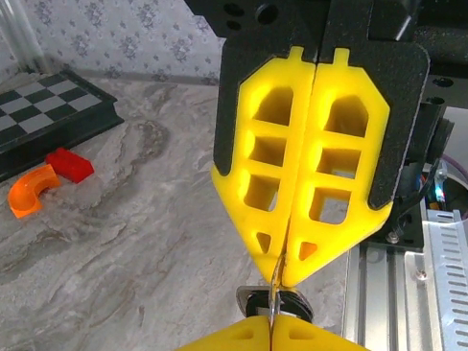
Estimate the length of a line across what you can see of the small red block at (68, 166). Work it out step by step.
Real size ≈ 3.5 cm
Opposite edges: (63, 177), (74, 154)
Apparent size = √((74 - 63)² + (177 - 154)²) = 25 px
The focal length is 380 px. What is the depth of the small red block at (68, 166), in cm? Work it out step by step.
Depth = focal length × real size / apparent size = 380 × 3.5 / 25 = 53.2 cm
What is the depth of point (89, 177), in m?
0.529
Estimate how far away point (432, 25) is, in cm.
10.6
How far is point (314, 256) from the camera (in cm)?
10.3
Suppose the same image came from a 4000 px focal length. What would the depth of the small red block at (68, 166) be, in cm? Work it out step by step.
Depth = focal length × real size / apparent size = 4000 × 3.5 / 25 = 560.0 cm
